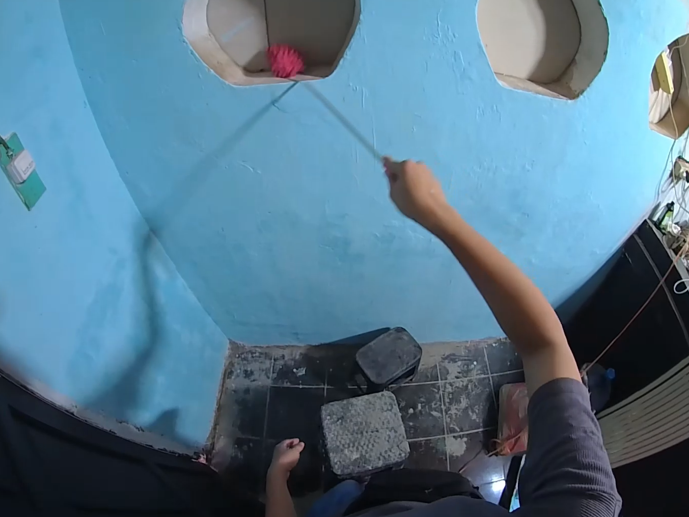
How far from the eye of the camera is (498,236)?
1.02 meters

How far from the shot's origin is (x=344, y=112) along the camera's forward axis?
2.296 ft

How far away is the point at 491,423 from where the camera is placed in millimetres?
1320

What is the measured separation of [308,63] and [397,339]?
1.13 m

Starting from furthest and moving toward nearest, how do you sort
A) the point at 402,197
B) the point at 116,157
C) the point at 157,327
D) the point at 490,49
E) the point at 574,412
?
the point at 157,327, the point at 116,157, the point at 490,49, the point at 402,197, the point at 574,412

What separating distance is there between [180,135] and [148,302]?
59.5cm

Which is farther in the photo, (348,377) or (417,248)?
(348,377)

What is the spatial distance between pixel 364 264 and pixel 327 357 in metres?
0.71

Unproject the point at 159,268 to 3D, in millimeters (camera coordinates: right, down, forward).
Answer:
(-684, 42, 1022)

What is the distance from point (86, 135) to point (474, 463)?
6.532 ft

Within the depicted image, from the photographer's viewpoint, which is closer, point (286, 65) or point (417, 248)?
point (286, 65)

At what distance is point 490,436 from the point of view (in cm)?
126.1

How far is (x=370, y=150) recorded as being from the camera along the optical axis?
0.78 metres

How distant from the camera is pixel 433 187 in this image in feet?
1.35

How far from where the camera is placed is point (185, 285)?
120.6cm

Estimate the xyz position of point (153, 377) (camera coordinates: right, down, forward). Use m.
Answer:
(-0.682, 0.437, 0.923)

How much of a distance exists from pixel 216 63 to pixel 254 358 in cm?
141.2

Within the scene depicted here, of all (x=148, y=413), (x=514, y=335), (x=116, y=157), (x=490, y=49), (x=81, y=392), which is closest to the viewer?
(x=514, y=335)

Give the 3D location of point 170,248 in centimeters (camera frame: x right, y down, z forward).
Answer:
(-66.2, -3.5, 106.5)

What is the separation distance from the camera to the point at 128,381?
2.564ft

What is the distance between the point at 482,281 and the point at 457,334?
4.263 feet

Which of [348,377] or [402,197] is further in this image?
[348,377]

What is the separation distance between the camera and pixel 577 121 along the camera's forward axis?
0.64 meters
